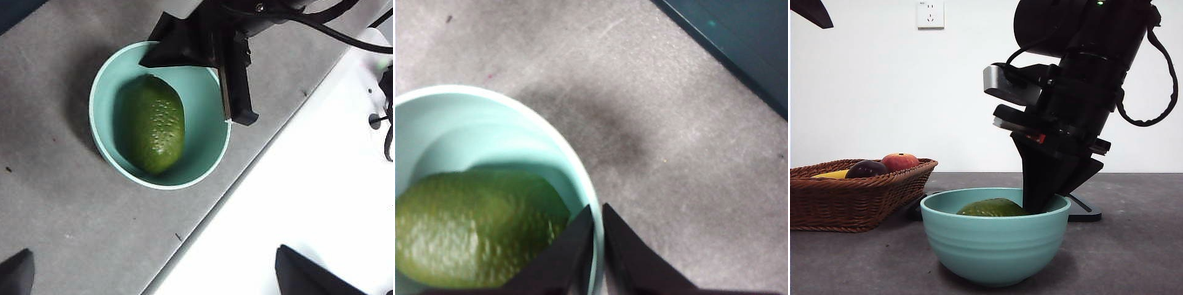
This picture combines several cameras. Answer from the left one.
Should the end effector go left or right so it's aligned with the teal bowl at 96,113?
left
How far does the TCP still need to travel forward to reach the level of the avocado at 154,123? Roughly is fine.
~20 cm
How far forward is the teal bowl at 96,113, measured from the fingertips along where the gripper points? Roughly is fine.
~20 cm
